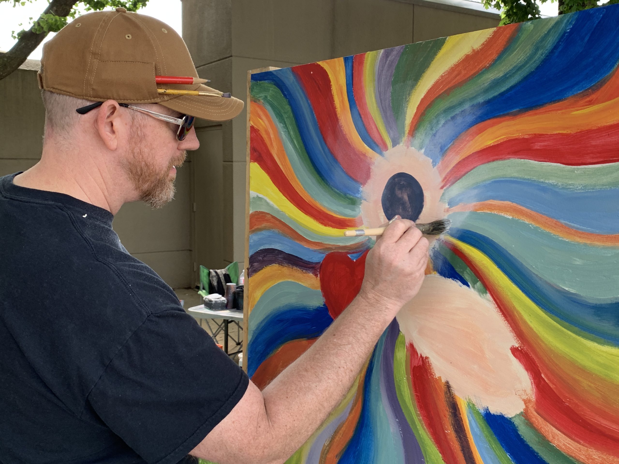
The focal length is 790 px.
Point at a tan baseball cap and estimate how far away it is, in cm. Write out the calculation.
Pixel: (127, 63)
Opposite edges: (47, 43), (242, 103)
Size in pixels = √((242 - 47)² + (103 - 43)²) = 204 px
Real size ≈ 26.0 cm
Distance = focal length · real size / size in pixels = 790 · 26.0 / 204 = 100.7 cm
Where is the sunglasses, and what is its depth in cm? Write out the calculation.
Pixel: (168, 119)
Opposite edges: (77, 109), (192, 125)
Size in pixels = √((192 - 77)² + (125 - 109)²) = 116 px
Real size ≈ 15.3 cm
Distance = focal length · real size / size in pixels = 790 · 15.3 / 116 = 104.2 cm
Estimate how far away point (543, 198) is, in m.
0.986
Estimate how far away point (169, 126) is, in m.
1.024
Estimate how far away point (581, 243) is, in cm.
96.2
